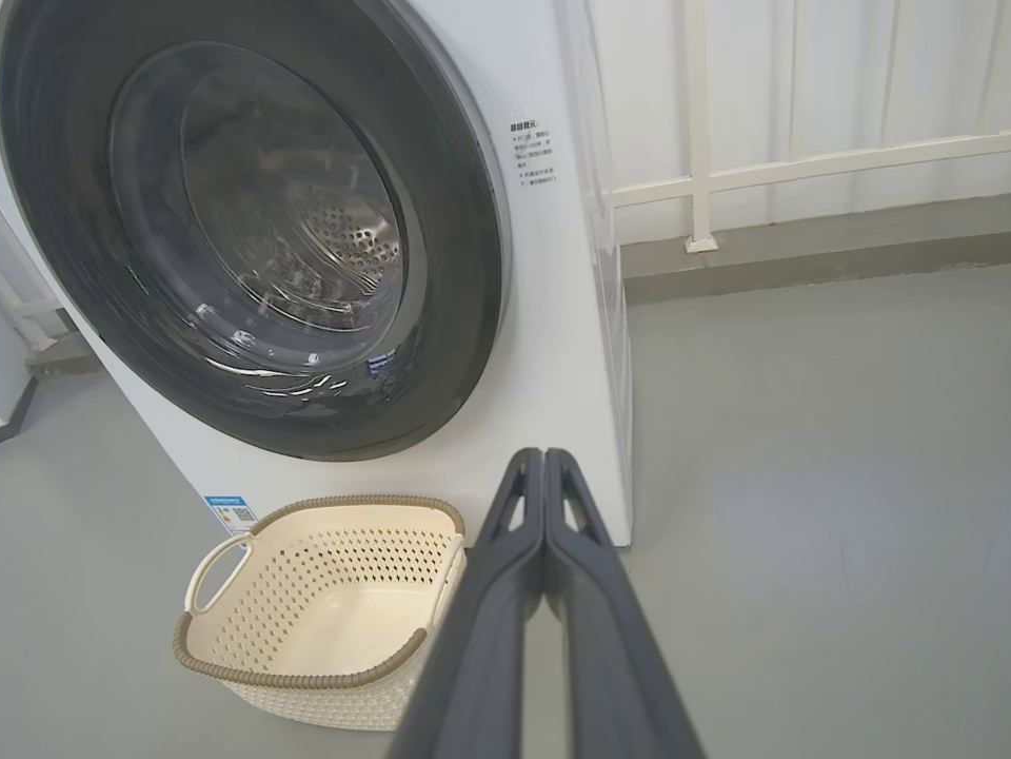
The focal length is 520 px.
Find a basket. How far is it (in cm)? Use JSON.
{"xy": [310, 634], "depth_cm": 60.5}
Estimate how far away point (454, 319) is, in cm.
41.7
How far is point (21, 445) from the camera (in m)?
1.22
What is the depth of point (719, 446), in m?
0.70
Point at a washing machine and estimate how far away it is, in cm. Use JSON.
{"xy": [296, 175], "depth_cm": 45.8}
